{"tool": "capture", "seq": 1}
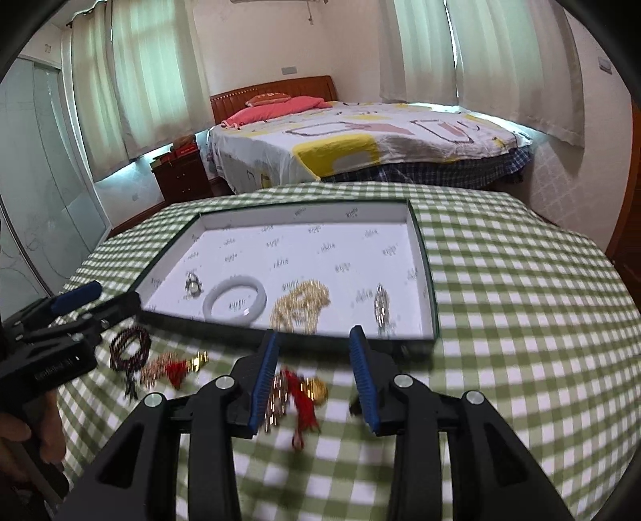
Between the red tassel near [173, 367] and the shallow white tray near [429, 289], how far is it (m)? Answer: About 0.230 m.
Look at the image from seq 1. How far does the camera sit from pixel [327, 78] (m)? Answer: 2.149 m, roughly.
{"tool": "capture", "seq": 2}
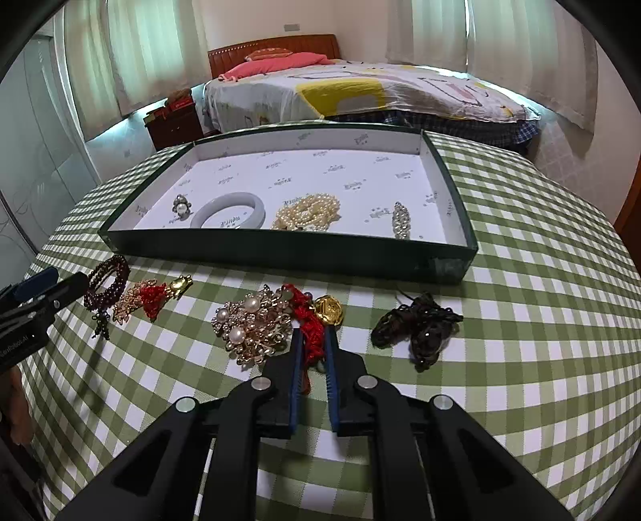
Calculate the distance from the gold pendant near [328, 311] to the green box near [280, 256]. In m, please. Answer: roughly 0.046 m
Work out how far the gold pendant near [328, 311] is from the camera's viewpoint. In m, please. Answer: Roughly 0.136 m.
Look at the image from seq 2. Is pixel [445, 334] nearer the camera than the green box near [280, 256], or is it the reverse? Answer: Pixel [445, 334] is nearer the lens.
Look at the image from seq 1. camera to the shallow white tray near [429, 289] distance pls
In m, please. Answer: 0.184 m or so.
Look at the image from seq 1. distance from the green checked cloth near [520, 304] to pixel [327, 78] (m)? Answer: The distance is about 3.018 m.
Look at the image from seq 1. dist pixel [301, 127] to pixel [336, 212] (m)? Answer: It comes to 0.627 m.
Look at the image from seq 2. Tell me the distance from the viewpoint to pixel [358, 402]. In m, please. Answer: About 0.072 m from the camera.
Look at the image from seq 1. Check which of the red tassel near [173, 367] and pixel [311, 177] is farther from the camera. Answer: It would be pixel [311, 177].
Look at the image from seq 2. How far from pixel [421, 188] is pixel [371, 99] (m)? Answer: Just about 0.402 m.
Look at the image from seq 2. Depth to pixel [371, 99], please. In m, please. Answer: The depth is 0.451 m.
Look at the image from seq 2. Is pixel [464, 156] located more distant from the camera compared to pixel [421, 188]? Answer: Yep.
